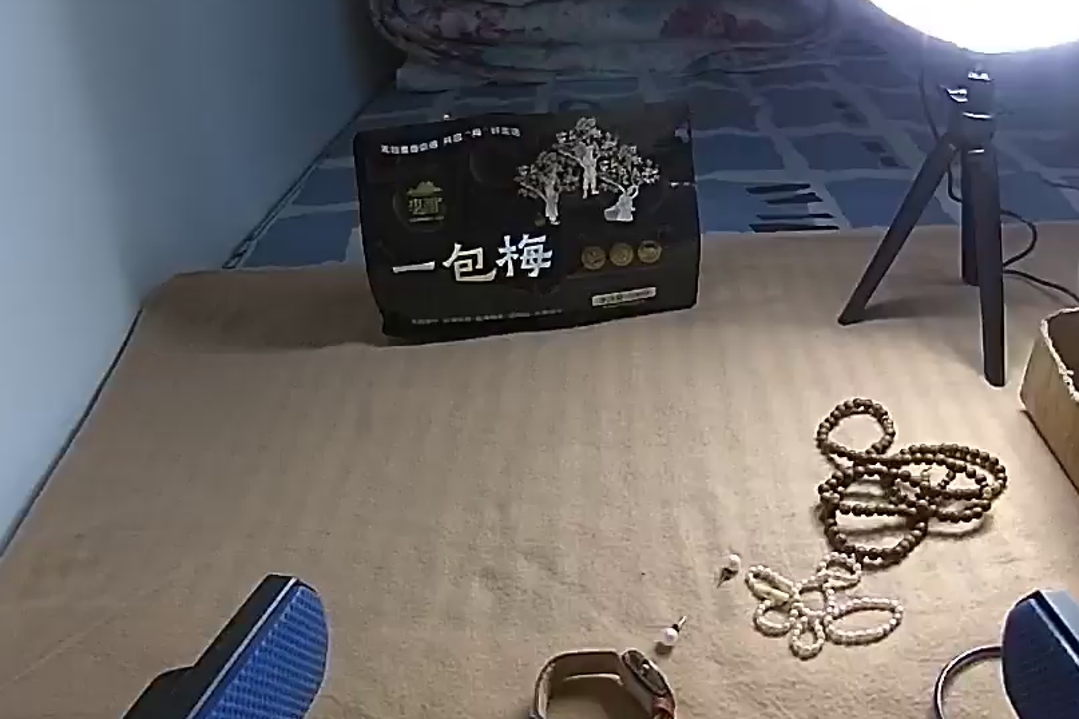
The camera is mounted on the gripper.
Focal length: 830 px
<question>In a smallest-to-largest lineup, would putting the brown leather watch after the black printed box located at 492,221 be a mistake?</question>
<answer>yes</answer>
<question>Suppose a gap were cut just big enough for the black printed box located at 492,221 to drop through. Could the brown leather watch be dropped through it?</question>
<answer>yes</answer>
